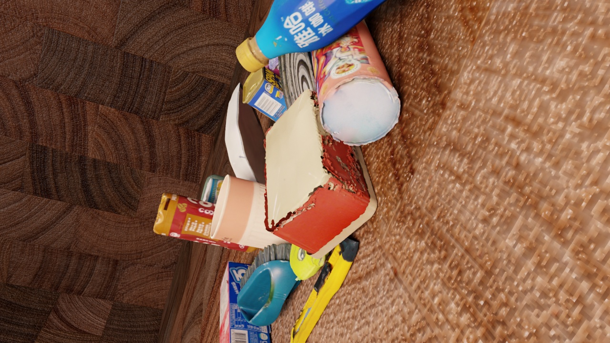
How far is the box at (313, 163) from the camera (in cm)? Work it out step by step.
Edge pixels: (313, 91), (313, 257)
Real size ≈ 16.3 cm
Size in the image = 257 - 91 = 166 px
Focal length ≈ 440 px
Depth = focal length * real size / size in the image = 440 * 16.3 / 166 = 43.2 cm
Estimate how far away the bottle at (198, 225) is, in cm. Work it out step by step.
Edge pixels: (153, 227), (257, 248)
Real size ≈ 14.9 cm
Size in the image = sqrt((257 - 153)^2 + (248 - 227)^2) = 106 px
Depth = focal length * real size / size in the image = 440 * 14.9 / 106 = 61.8 cm
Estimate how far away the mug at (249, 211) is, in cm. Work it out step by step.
Edge pixels: (212, 238), (281, 238)
Real size ≈ 9.1 cm
Size in the image = 281 - 212 = 69 px
Depth = focal length * real size / size in the image = 440 * 9.1 / 69 = 58.0 cm
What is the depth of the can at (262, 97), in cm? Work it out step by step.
Edge pixels: (243, 83), (286, 108)
Real size ≈ 8.5 cm
Size in the image = sqrt((286 - 243)^2 + (108 - 83)^2) = 50 px
Depth = focal length * real size / size in the image = 440 * 8.5 / 50 = 74.8 cm
